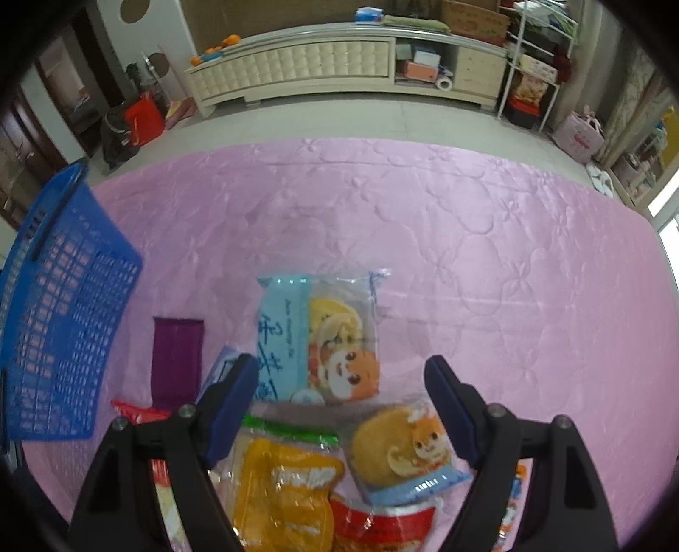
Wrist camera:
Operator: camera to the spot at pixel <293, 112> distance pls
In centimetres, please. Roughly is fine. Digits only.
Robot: 104
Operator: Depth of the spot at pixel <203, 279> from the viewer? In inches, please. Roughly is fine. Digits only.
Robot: 8
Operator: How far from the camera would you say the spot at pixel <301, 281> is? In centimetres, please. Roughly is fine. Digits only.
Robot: 15
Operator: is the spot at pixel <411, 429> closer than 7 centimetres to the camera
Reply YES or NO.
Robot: NO.
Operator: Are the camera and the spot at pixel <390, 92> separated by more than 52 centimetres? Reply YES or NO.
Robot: YES.
